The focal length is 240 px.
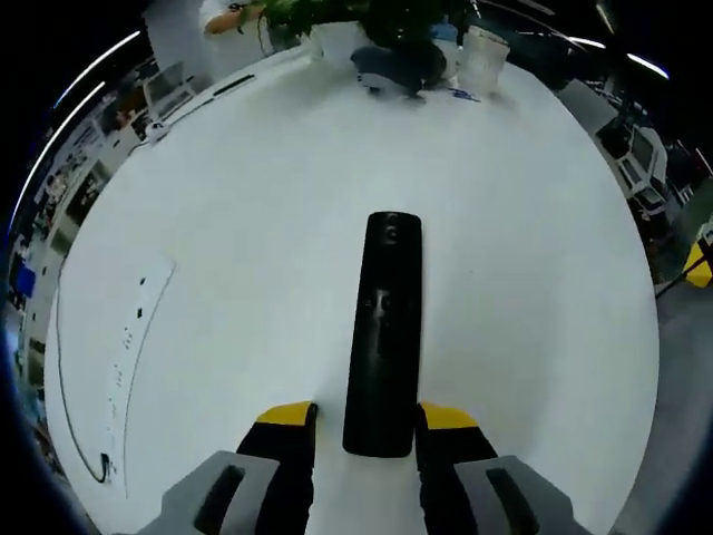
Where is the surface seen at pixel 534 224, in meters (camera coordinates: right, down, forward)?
(0.158, -0.058, 0.179)

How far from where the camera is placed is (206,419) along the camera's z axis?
4.68 inches

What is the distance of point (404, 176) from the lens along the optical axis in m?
0.195

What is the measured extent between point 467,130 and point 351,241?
0.225m

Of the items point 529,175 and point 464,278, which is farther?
point 529,175

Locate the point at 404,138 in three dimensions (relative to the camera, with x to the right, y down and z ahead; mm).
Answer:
(40, -161, 220)

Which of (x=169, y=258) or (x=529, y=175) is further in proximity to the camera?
(x=529, y=175)

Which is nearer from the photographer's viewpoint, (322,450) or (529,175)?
(322,450)

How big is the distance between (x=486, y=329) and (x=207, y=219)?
256 mm

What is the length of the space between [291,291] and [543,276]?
20.0 centimetres

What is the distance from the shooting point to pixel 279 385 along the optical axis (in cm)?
13.2

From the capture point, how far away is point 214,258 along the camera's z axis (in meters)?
0.166

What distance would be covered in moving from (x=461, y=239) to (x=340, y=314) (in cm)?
10.8

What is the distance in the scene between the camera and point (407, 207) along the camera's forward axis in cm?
18.1

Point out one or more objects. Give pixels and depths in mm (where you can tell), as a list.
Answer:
- thin black cable [60, 363]
- long black remote control [382, 334]: 129 mm

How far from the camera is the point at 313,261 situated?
0.163 meters

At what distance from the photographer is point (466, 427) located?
0.246 feet

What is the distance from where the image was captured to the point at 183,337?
0.141m
